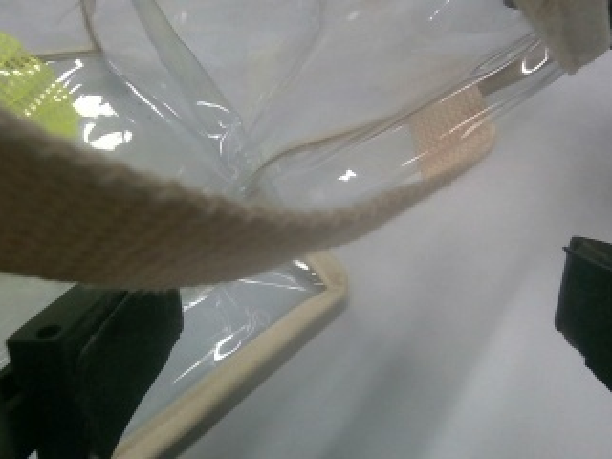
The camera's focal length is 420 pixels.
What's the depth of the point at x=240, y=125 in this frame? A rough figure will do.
258mm.
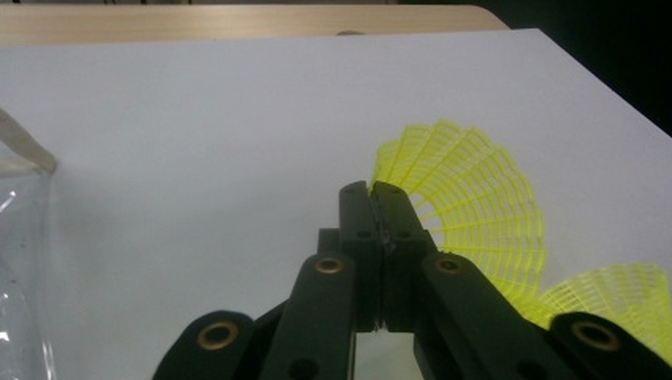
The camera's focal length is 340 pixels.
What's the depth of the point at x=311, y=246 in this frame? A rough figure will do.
196mm.
